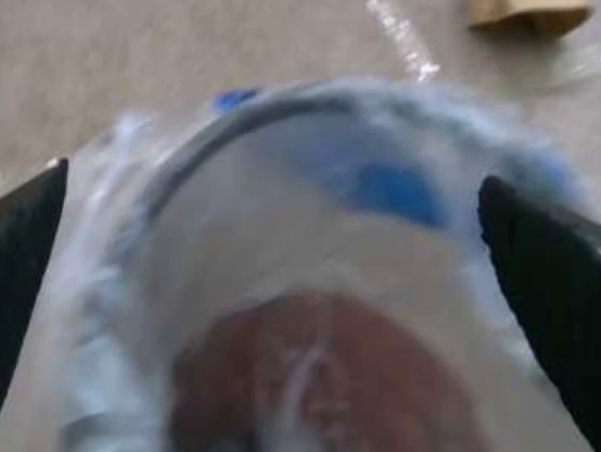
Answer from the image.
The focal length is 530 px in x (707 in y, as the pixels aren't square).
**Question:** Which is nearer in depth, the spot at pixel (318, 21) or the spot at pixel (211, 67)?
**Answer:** spot at pixel (211, 67)

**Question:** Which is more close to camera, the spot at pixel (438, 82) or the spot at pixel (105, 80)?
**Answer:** spot at pixel (105, 80)

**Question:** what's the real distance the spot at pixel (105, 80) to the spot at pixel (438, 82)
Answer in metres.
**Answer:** 0.398

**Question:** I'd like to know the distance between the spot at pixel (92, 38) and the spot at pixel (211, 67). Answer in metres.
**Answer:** 0.131

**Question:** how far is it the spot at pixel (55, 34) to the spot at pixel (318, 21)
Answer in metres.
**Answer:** 0.314

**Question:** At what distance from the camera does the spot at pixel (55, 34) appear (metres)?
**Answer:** 0.539

